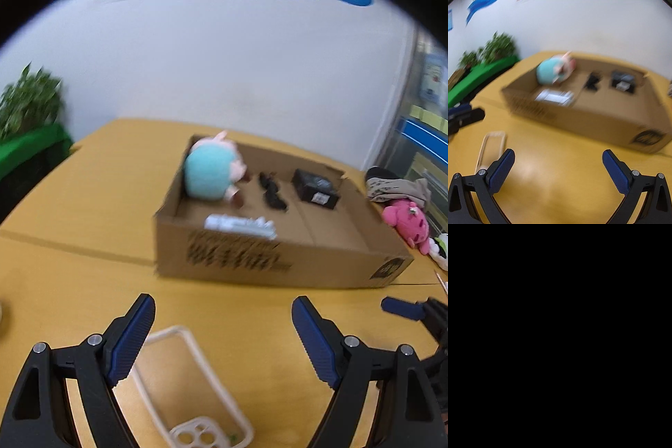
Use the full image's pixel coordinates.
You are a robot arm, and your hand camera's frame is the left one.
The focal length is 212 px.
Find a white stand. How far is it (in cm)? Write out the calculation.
Position in the image: (239, 223)
Endpoints: (206, 218), (275, 230)
Size in the image = √((275 - 206)² + (230 - 218)²) = 70 px
Real size ≈ 11.1 cm
Depth = focal length × real size / size in the image = 212 × 11.1 / 70 = 33.6 cm
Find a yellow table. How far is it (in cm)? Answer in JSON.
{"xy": [66, 275], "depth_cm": 22.4}
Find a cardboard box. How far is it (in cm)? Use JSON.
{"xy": [276, 261], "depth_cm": 24.8}
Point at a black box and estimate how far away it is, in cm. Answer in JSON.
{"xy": [316, 190], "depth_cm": 44.7}
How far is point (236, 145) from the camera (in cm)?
48.3
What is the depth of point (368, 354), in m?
0.061
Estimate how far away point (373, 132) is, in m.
0.810
